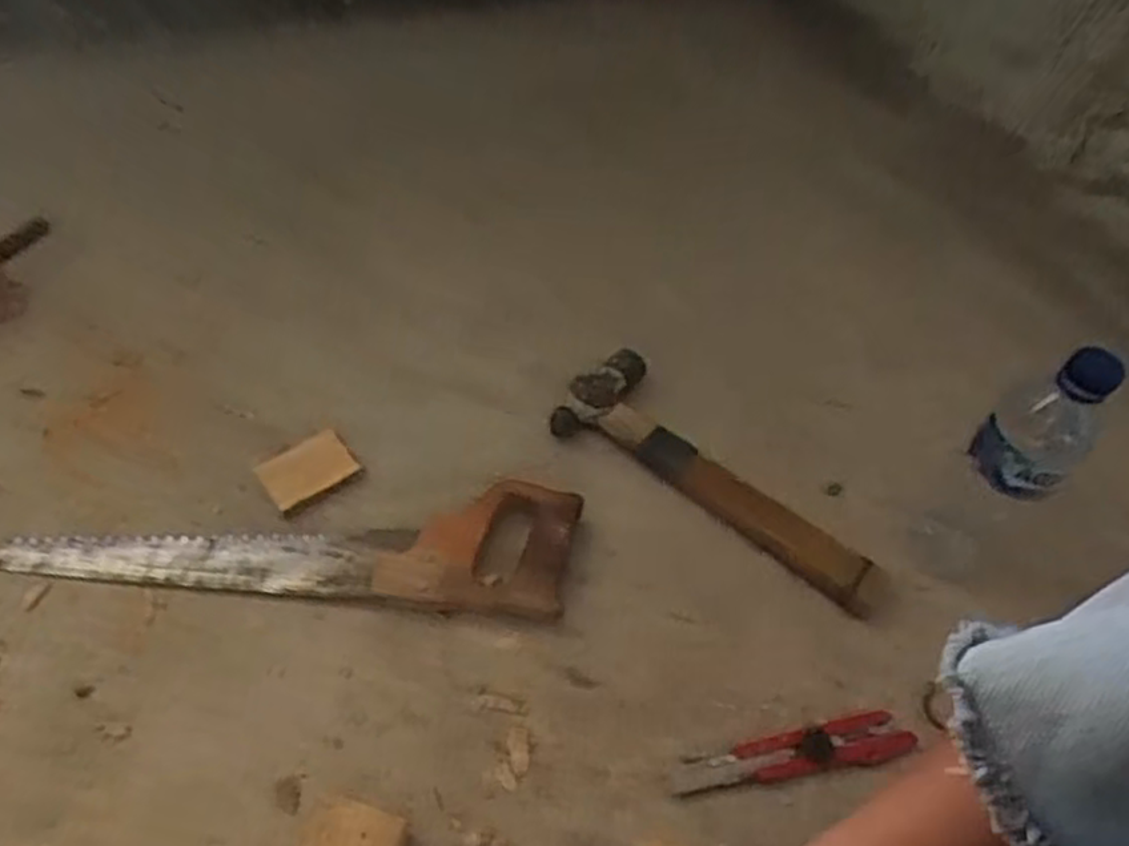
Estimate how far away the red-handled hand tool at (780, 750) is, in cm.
63.3
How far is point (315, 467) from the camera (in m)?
0.740
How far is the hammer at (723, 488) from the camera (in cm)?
76.7
